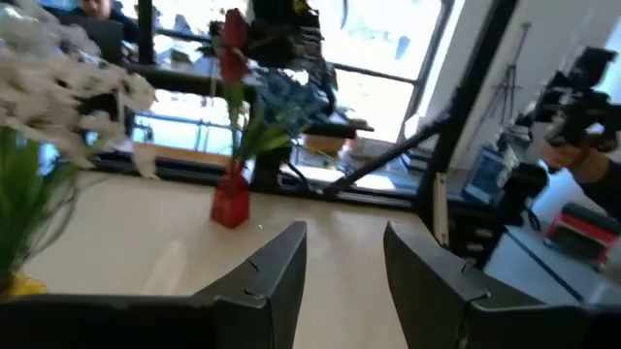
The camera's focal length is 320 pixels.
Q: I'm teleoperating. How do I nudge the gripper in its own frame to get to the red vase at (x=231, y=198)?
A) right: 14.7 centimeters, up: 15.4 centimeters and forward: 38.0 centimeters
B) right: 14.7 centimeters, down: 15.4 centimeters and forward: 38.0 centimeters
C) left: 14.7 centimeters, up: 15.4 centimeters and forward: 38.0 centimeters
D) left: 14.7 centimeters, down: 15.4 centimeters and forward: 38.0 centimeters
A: D) left: 14.7 centimeters, down: 15.4 centimeters and forward: 38.0 centimeters
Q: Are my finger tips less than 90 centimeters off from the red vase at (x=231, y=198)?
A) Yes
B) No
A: A) Yes
